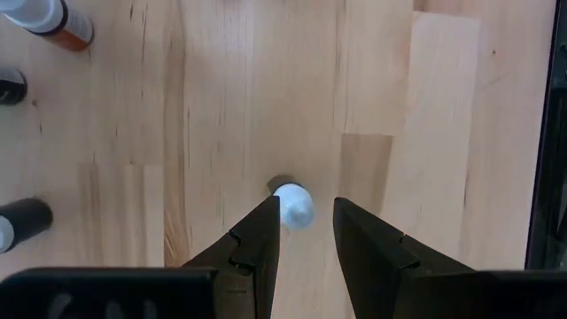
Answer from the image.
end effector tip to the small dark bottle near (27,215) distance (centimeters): 13
